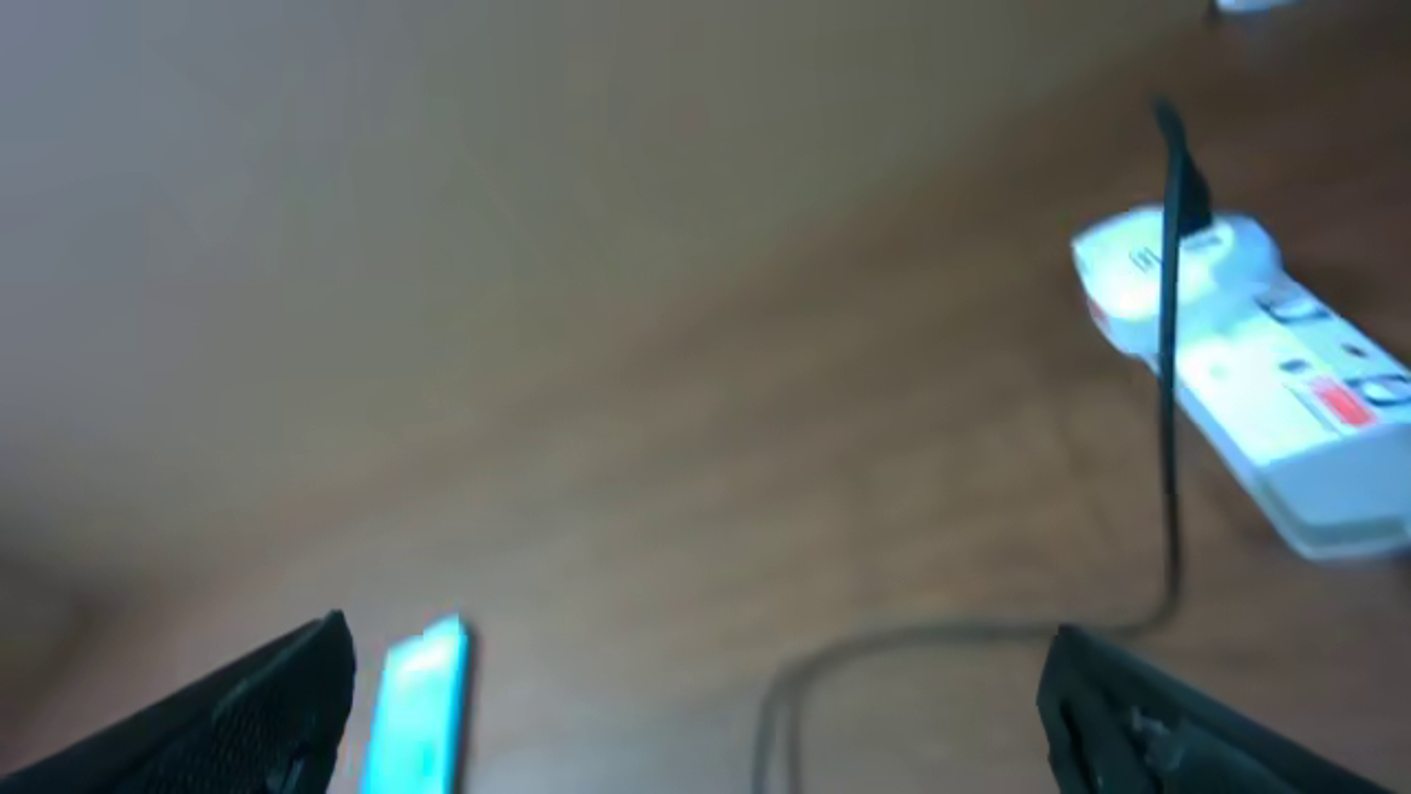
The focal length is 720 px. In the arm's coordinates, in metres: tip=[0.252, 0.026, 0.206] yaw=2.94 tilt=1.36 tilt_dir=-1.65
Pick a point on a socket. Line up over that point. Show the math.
Socket: pixel (1266, 331)
Spot straight below the gripper: below the picture
Gap right in the picture ≈ 0.165 m
Gap up in the picture ≈ 0.200 m
Picture right, in the arm's axes = (cos(yaw), sin(yaw)) = (cos(2.94), sin(2.94)) = (-0.980, 0.200)
Picture up, in the arm's axes = (-sin(yaw), cos(yaw)) = (-0.200, -0.980)
Move = gap right × picture right + gap up × picture up = 0.165 × (-0.980, 0.200) + 0.200 × (-0.200, -0.980) = (-0.202, -0.163) m
Target = tip + move = (0.252, 0.026) + (-0.202, -0.163) = (0.050, -0.137) m
Distance to move = √((-0.202)² + (-0.163)²) = 0.260 m
Lined up to begin with (within 0.02 m)? 0.260 ≥ 0.02, so no
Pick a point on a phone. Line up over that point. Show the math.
Phone: pixel (419, 695)
Spot straight below the gripper: below the picture
Gap right in the picture ≈ -0.323 m
Gap up in the picture ≈ 0.177 m
Picture right, in the arm's axes = (cos(yaw), sin(yaw)) = (cos(2.94), sin(2.94)) = (-0.980, 0.200)
Picture up, in the arm's axes = (-sin(yaw), cos(yaw)) = (-0.200, -0.980)
Move = gap right × picture right + gap up × picture up = -0.323 × (-0.980, 0.200) + 0.177 × (-0.200, -0.980) = (0.281, -0.238) m
Target = tip + move = (0.252, 0.026) + (0.281, -0.238) = (0.533, -0.212) m
Distance to move = √(0.281² + (-0.238)²) = 0.368 m
Lined up to begin with (within 0.02 m)? 0.368 ≥ 0.02, so no
